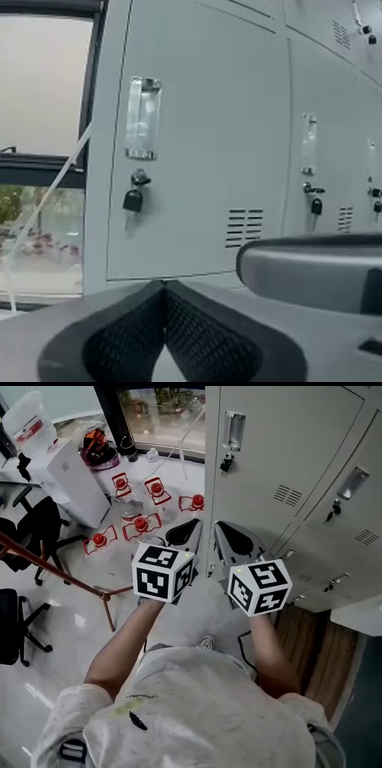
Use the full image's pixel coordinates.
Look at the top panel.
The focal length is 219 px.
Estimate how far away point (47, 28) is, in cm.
93.1
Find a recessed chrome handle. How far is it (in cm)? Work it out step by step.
Position in the image: (143, 117)
Edge pixels: (138, 158), (146, 77)
Size in the image = sqrt((146 - 138)^2 + (158 - 77)^2) = 81 px
Physical size ≈ 10.8 cm
Distance = focal length * physical size / size in the image = 219 * 10.8 / 81 = 29.2 cm
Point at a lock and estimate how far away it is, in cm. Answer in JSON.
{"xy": [135, 194], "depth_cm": 25.9}
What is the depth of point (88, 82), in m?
0.952
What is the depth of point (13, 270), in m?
0.999
